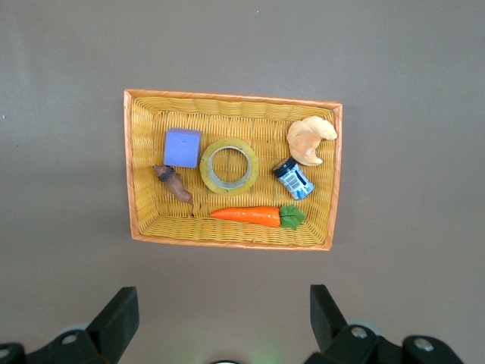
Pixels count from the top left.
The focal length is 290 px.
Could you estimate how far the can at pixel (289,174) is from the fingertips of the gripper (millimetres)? about 413 mm
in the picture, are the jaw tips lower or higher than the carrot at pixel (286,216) lower
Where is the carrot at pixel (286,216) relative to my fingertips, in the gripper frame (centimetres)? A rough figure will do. right: 10 cm; down: 5 cm; forward: 41 cm
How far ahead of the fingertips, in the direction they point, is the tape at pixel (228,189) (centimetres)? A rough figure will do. about 41 cm
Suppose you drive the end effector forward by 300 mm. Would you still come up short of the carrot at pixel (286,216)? yes
